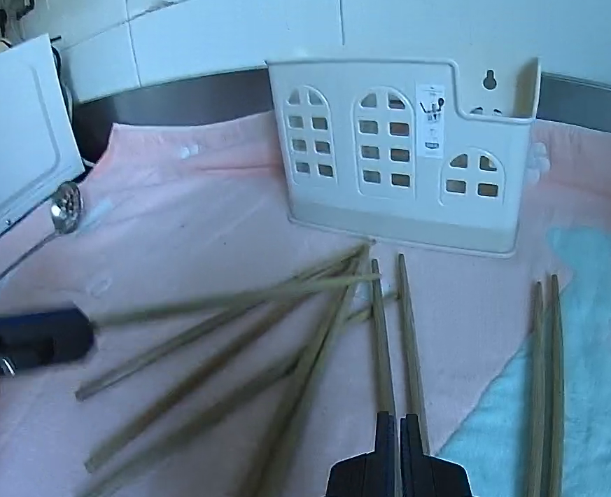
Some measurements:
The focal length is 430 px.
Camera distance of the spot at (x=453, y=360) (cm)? 22.0 cm
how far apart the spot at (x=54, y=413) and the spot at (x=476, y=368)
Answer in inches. 10.4 in
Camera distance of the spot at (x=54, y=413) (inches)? 9.2 in
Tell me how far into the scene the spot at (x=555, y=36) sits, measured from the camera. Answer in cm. 31.8 cm
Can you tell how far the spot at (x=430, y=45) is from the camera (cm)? 38.5 cm
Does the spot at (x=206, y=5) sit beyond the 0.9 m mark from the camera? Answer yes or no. no
